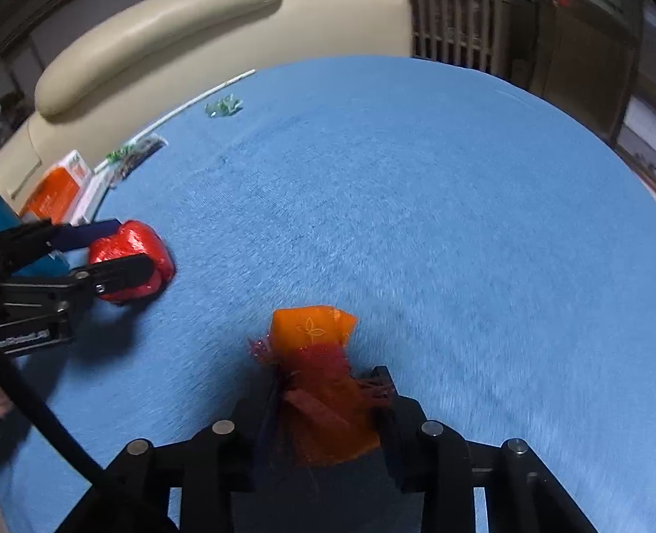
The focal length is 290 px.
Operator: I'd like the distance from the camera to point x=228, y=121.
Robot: approximately 0.322 m
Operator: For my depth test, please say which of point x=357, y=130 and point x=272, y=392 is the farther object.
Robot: point x=357, y=130
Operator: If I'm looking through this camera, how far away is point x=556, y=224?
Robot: approximately 0.156 m
